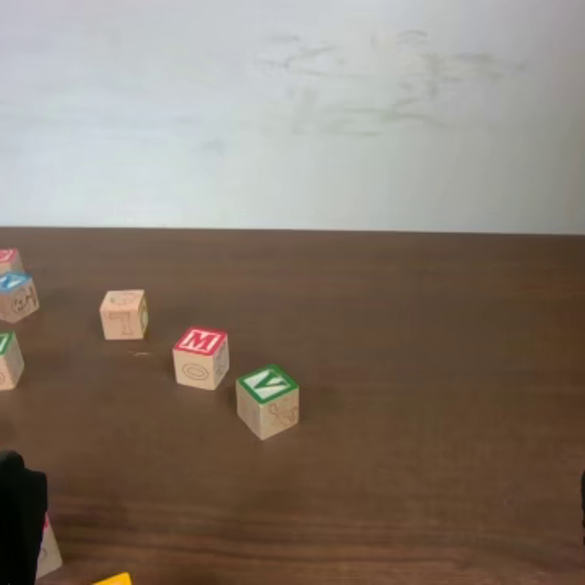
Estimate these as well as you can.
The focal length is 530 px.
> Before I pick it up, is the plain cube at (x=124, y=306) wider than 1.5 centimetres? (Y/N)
Y
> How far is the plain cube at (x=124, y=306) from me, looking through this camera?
roughly 41.6 centimetres
